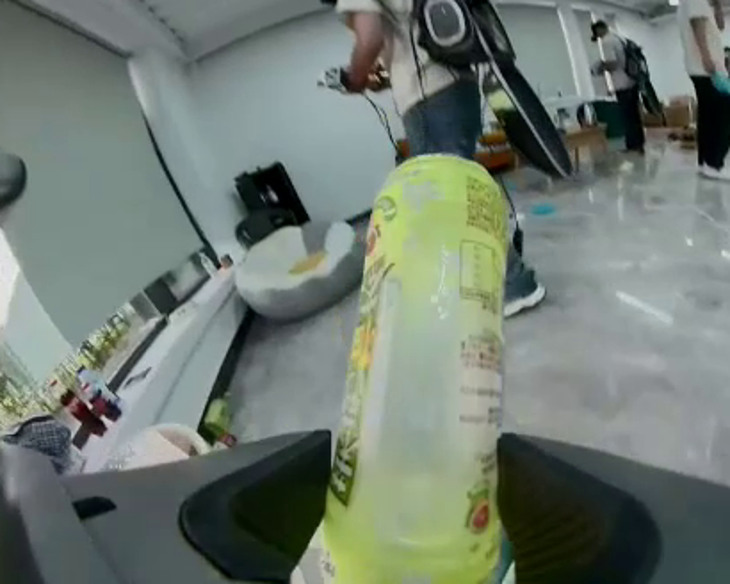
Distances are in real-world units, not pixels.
Measured point to point, pixel column 276, row 120 and pixel column 228, row 161 are 0.75 m apart.
Pixel column 593, row 389 sits 0.52 m from the camera.
From the viewpoint of this photo, pixel column 276, row 120 is 2.93 m away.
From where the picture was taken, pixel column 280, row 396 is about 1.10 m away.
